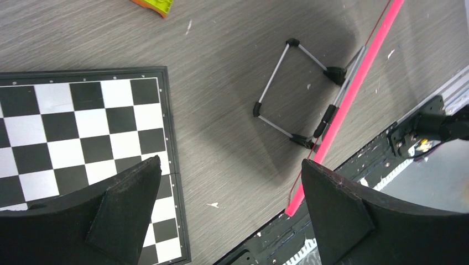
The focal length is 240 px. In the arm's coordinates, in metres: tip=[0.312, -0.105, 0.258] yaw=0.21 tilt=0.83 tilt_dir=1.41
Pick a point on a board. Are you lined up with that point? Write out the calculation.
Board: at (87, 118)
Where the gripper would land, going straight down: (175, 129)
Offset right in the picture ≈ -0.116 m
Offset up in the picture ≈ 0.021 m
Picture right, in the arm's axes = (cos(yaw), sin(yaw)) = (cos(0.21), sin(0.21)) = (0.978, 0.208)
Picture up, in the arm's axes = (-sin(yaw), cos(yaw)) = (-0.208, 0.978)
Move = offset right × picture right + offset up × picture up = -0.116 × (0.978, 0.208) + 0.021 × (-0.208, 0.978) = (-0.118, -0.004) m
New position = tip + move = (0.312, -0.105) + (-0.118, -0.004) = (0.194, -0.109) m
Distance to move = √((-0.118)² + (-0.004)²) = 0.118 m
Lined up (within 0.02 m)? 0.118 ≥ 0.02, so no
